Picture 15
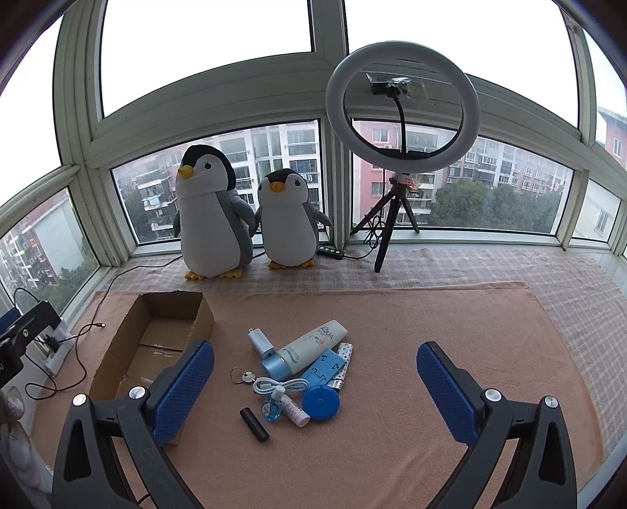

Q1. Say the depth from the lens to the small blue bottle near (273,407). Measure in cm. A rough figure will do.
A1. approx. 27 centimetres

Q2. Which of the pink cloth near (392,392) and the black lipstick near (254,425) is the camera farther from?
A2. the pink cloth

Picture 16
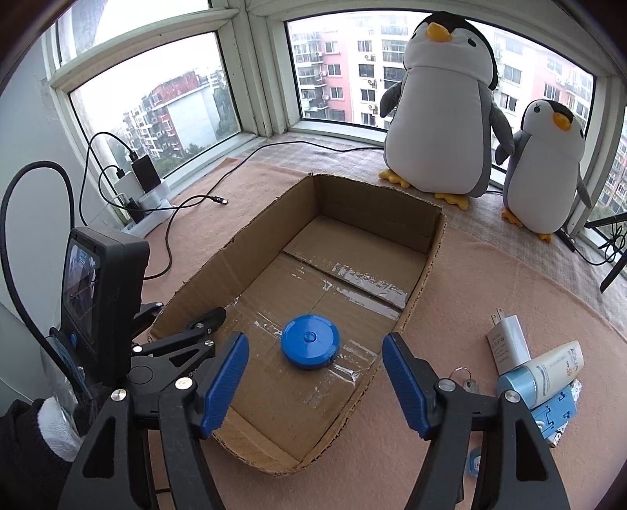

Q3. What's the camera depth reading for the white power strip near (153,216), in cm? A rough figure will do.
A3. approx. 36 centimetres

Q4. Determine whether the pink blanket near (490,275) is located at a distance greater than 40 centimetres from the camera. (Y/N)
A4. N

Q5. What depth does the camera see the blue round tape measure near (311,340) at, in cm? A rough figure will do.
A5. approx. 20 centimetres

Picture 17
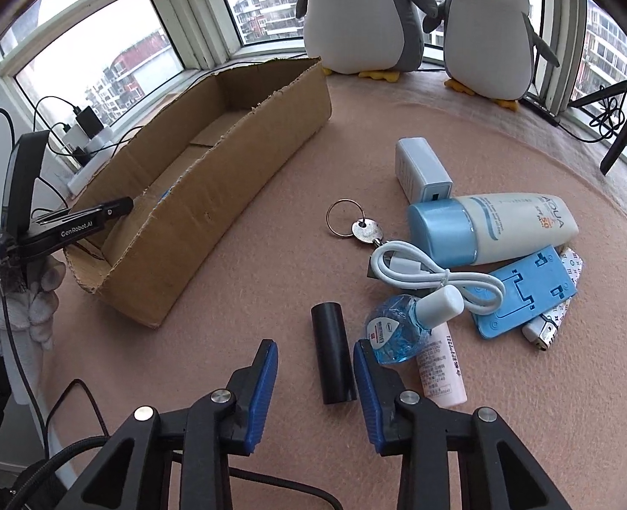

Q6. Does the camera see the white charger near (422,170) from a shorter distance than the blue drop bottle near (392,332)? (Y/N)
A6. N

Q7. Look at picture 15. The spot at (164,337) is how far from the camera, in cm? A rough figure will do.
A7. approx. 39 centimetres

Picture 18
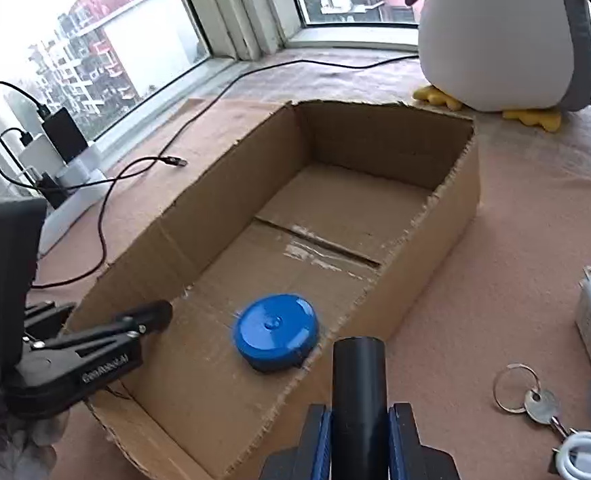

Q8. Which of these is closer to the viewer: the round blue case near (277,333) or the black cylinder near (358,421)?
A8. the black cylinder

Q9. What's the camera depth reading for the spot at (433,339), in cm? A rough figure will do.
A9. approx. 22 centimetres

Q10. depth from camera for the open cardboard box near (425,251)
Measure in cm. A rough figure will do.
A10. approx. 21 centimetres

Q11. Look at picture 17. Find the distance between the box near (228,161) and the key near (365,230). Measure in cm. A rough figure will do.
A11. approx. 10 centimetres

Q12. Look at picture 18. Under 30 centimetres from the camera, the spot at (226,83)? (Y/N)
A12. N

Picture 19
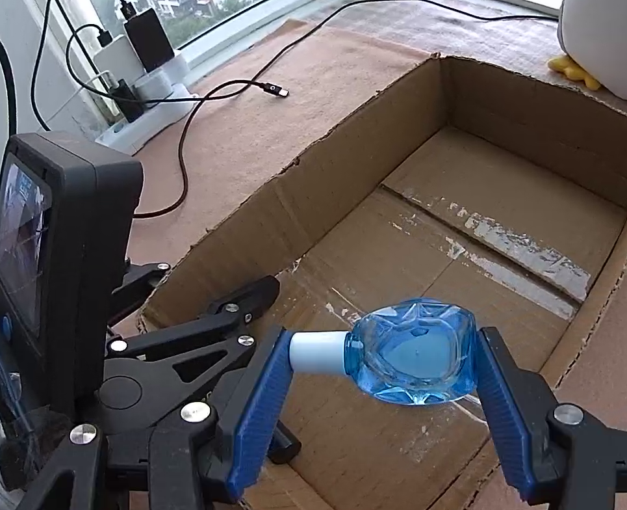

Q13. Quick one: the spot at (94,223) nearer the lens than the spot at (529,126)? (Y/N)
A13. Y

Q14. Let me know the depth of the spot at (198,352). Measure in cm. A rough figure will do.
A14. approx. 16 centimetres

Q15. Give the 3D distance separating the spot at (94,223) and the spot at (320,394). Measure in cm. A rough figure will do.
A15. approx. 14 centimetres

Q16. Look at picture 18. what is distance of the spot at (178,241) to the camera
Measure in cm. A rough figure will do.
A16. approx. 30 centimetres

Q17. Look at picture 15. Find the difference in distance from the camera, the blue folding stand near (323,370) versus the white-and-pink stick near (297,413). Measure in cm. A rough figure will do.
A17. approx. 6 centimetres

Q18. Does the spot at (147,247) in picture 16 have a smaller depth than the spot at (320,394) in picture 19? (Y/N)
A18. Y

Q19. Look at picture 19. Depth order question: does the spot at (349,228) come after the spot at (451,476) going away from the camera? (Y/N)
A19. Y

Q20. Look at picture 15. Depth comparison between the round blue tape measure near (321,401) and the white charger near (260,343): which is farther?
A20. the white charger

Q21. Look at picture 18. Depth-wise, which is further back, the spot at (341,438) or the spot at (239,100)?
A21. the spot at (239,100)

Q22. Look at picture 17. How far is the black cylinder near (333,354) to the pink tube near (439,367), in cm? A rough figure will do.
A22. approx. 5 centimetres

